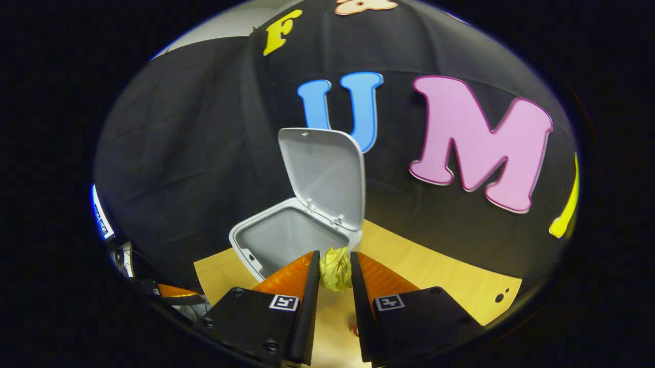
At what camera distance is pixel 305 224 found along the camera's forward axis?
15.62 inches

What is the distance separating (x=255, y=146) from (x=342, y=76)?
631mm

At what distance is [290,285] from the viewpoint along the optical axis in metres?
0.081

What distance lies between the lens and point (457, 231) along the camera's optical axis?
38.3cm

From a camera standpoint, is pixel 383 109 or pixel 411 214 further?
pixel 411 214

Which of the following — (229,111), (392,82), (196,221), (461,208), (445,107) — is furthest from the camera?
(196,221)

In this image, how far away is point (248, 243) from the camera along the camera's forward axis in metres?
0.312

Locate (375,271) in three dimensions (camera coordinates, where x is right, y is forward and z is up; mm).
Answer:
(32, 101, -66)

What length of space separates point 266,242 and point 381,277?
1.119 feet

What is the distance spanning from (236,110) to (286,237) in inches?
28.90

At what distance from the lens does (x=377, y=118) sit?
399 millimetres

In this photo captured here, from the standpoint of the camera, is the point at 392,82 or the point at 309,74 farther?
the point at 309,74

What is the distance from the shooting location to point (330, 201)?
0.985 feet

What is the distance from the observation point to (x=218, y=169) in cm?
73.3

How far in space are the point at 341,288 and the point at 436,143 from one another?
0.388 metres

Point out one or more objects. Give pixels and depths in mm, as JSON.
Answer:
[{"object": "bin", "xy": [287, 237], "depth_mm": 415}, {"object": "crumpled paper", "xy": [335, 267], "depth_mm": 124}]

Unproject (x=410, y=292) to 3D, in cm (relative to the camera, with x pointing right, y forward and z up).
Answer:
(4.2, 6.2, -6.2)

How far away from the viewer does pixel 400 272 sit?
457 mm
